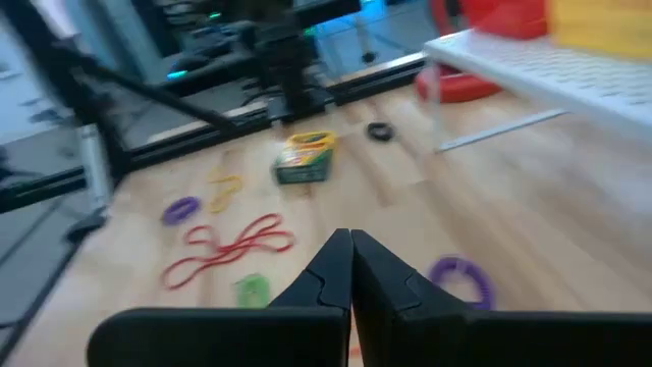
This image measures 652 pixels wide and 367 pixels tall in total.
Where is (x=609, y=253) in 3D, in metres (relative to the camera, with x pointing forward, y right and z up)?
(0.256, 0.225, -0.053)

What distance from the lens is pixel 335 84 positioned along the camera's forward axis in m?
0.701

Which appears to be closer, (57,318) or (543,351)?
(543,351)

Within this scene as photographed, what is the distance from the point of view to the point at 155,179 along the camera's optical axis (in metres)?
0.580

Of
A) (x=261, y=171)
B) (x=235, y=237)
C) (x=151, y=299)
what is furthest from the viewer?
(x=261, y=171)

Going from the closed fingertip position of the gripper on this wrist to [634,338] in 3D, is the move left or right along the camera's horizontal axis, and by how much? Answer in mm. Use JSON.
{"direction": "right", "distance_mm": 22}

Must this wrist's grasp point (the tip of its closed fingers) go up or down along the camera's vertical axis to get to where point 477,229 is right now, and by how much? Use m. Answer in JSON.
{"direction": "down", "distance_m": 0.023}

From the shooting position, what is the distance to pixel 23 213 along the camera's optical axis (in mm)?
599

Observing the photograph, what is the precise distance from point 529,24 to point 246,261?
34.9 cm

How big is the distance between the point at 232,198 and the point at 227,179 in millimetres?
61

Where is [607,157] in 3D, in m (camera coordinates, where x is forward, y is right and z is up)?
(0.344, 0.301, 0.029)

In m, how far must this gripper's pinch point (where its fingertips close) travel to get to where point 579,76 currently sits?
0.209

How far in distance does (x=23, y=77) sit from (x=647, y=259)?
4.742m

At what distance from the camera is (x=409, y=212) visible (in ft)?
1.153

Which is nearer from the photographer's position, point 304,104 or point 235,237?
point 235,237

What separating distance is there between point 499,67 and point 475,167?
152 millimetres

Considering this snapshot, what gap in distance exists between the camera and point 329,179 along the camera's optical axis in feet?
1.450

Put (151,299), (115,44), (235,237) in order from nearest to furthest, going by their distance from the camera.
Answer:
1. (151,299)
2. (235,237)
3. (115,44)

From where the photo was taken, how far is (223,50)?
109.5cm

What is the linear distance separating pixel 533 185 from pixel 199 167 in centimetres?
49.8

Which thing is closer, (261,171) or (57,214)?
(261,171)

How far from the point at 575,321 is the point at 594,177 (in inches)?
15.03

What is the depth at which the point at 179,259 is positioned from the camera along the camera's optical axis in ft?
1.255

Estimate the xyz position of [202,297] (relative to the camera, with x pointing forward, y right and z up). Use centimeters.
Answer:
(32.6, -12.0, -11.1)

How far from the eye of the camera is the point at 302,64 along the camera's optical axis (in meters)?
0.597

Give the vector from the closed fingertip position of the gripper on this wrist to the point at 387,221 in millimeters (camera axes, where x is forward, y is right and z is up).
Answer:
(240, 58, -20)

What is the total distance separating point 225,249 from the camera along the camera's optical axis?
37.7 centimetres
